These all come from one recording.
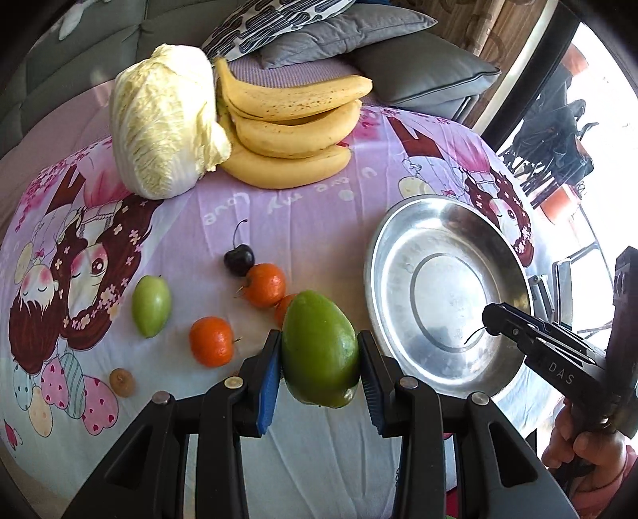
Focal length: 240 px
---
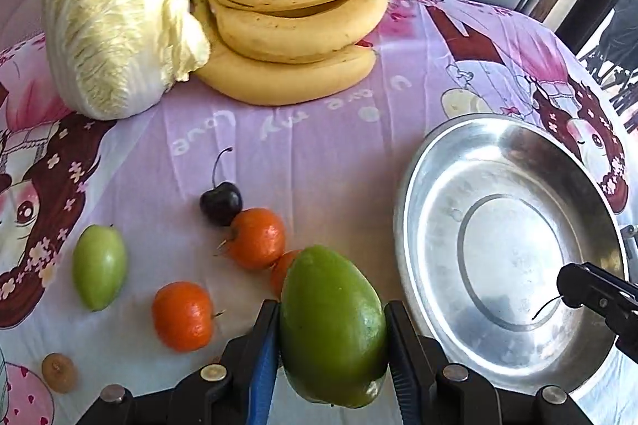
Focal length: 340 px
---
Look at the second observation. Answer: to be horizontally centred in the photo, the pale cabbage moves right.
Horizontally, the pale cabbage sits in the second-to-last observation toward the left.
